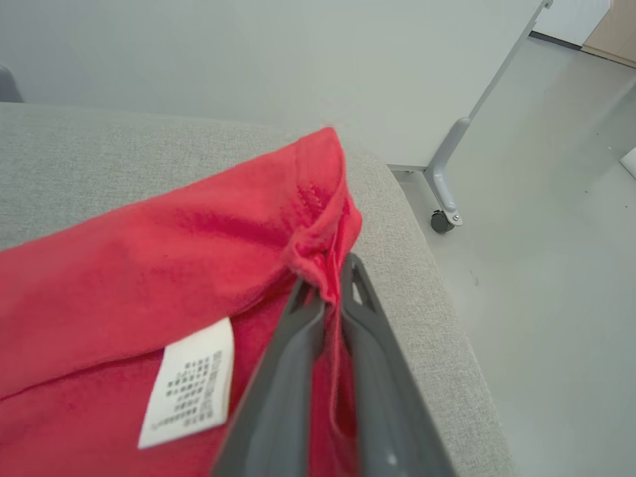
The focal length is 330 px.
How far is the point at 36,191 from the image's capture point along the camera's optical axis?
24.2cm

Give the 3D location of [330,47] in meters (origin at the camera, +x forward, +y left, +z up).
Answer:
(0.602, -0.023, 0.354)

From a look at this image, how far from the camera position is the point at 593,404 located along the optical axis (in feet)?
2.289

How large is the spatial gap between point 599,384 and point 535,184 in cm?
76.7

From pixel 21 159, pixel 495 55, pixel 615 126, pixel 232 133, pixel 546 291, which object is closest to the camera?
pixel 21 159

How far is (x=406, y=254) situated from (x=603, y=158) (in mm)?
1812

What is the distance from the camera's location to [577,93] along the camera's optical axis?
1970mm

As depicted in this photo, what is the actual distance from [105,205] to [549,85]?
2.477 meters

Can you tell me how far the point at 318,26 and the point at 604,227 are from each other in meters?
1.265

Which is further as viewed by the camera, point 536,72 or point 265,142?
point 536,72

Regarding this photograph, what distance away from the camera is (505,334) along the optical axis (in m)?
0.698

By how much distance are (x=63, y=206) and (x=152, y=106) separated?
47.5 cm

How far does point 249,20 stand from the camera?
0.542 metres

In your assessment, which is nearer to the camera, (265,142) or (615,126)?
(265,142)

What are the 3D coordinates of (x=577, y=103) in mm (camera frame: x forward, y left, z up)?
(1873, -1531, 796)

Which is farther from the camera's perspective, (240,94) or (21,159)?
(240,94)

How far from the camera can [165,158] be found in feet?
0.983

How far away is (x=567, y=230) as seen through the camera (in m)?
1.118

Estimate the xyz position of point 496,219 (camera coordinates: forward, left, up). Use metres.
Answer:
(1.042, -0.573, 0.060)

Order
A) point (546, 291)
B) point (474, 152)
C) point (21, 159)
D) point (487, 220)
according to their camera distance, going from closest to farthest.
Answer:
point (21, 159) → point (546, 291) → point (487, 220) → point (474, 152)

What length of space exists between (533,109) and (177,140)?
75.67 inches

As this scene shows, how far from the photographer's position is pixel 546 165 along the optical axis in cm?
135.2

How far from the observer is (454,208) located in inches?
34.72
